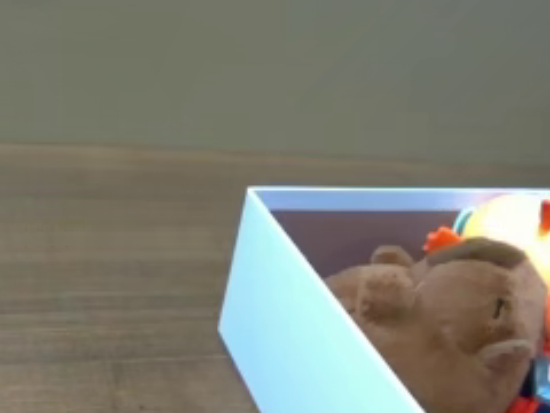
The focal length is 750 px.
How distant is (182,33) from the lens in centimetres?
60.0

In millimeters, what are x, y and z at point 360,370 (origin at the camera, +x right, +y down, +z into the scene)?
(31, 61, 283)

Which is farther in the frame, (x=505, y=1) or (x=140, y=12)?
(x=505, y=1)

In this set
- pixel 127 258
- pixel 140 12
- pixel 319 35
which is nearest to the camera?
pixel 127 258

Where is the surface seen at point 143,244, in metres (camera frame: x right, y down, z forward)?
(-0.089, 0.025, 0.492)

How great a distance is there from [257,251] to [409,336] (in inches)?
3.42

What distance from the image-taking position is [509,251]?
342 millimetres

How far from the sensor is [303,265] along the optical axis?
12.85 inches

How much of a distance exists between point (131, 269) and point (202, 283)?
4.5 centimetres

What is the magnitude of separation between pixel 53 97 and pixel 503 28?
392 mm

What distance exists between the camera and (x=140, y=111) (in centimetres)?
61.9

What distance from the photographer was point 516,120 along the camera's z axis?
747 mm

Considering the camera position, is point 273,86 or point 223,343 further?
point 273,86

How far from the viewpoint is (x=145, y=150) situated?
63.1 cm

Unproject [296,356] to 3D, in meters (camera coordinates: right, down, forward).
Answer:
(0.009, 0.066, 0.331)

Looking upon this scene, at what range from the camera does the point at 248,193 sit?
379mm

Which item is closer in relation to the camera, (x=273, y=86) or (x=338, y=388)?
(x=338, y=388)

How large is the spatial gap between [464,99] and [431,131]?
1.53 inches

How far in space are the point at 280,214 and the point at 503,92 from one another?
0.40 meters

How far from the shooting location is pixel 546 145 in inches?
30.41

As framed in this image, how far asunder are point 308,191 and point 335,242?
37 mm

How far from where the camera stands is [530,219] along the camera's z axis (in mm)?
379

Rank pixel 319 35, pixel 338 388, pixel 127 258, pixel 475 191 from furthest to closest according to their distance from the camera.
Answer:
pixel 319 35
pixel 127 258
pixel 475 191
pixel 338 388
